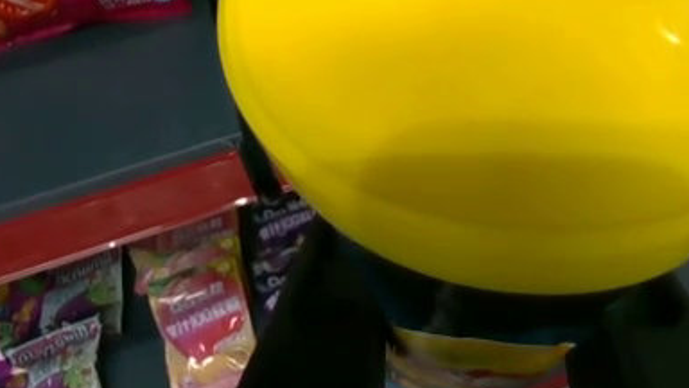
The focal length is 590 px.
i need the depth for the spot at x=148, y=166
39.5 centimeters
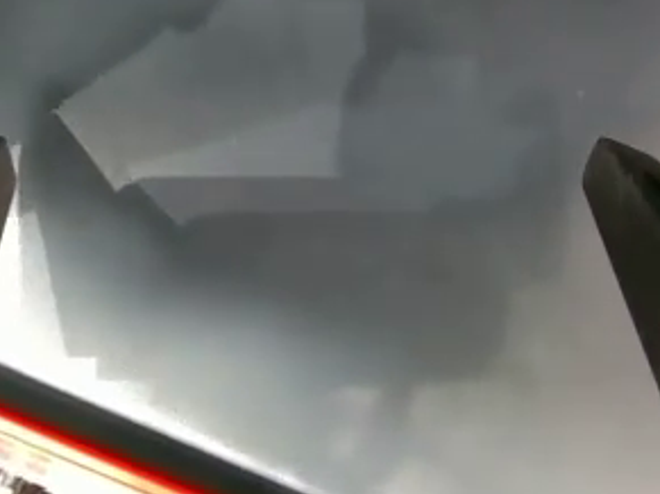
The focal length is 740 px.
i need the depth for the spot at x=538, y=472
16.5 centimeters
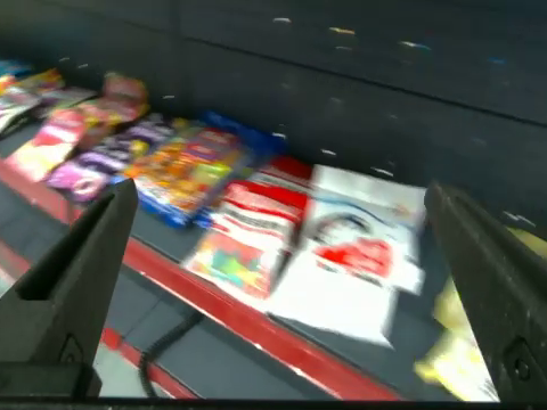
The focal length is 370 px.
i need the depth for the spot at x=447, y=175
54.8 centimeters
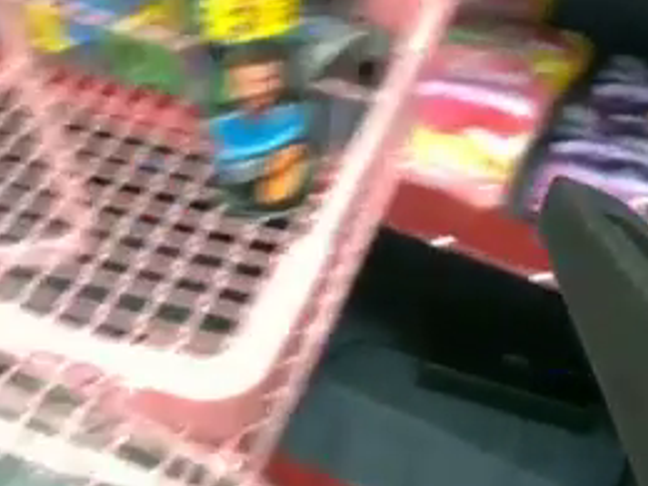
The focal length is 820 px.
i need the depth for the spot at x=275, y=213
47.7 centimeters
